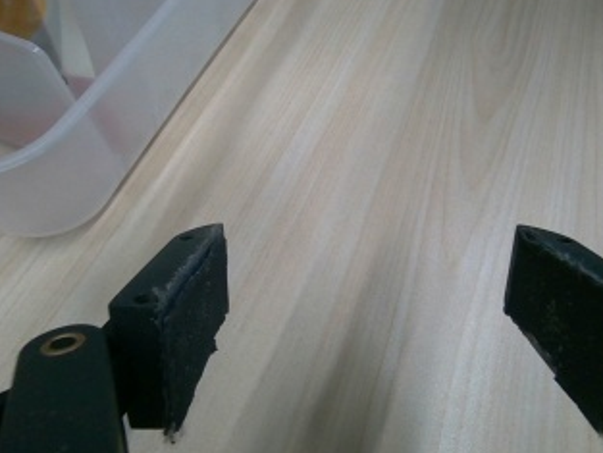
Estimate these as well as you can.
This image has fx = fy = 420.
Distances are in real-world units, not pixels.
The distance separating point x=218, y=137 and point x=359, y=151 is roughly 60 mm.
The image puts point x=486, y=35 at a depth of 226 mm.
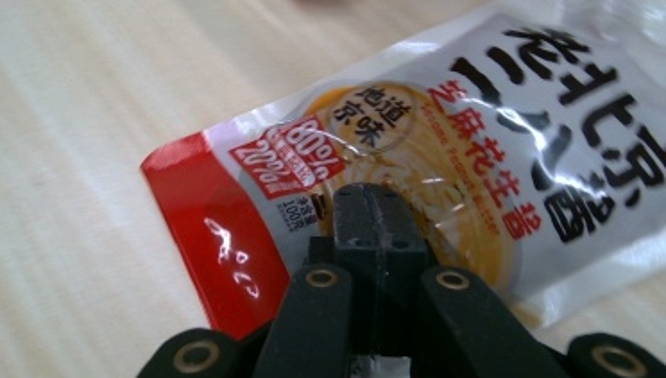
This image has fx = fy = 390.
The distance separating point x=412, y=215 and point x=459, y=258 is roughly 17 mm.
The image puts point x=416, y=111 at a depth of 101 mm.
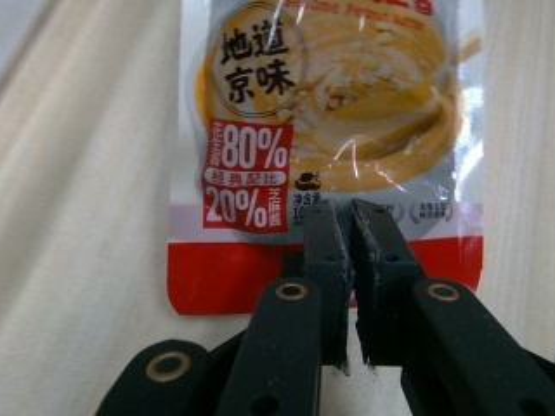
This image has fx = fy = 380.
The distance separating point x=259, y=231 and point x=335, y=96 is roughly 46 mm.
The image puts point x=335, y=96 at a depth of 111 mm.
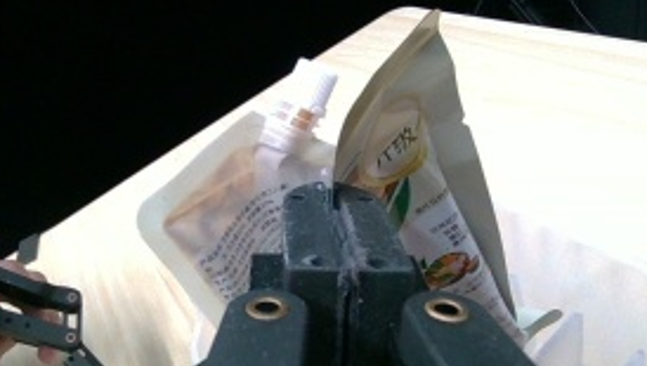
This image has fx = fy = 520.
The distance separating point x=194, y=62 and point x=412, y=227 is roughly 1043 mm.
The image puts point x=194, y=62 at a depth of 1100 mm.
